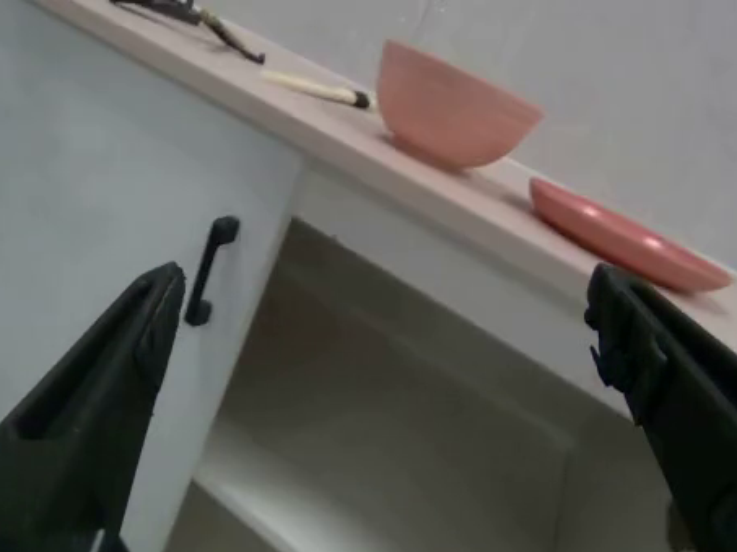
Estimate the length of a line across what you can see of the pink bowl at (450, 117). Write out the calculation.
Real size ≈ 12.0 cm
Edge pixels: (378, 83), (513, 147)
Apparent size = sqrt((513 - 378)^2 + (147 - 83)^2) = 149 px
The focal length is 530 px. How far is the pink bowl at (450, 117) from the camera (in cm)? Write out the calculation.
Distance from the camera = focal length * real size / apparent size = 530 * 12.0 / 149 = 42.7 cm
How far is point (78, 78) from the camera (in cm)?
48.1
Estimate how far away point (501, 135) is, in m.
0.404
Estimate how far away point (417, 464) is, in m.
0.623
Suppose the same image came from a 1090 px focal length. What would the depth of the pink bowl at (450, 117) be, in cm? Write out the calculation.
Distance from the camera = focal length * real size / apparent size = 1090 * 12.0 / 149 = 87.8 cm
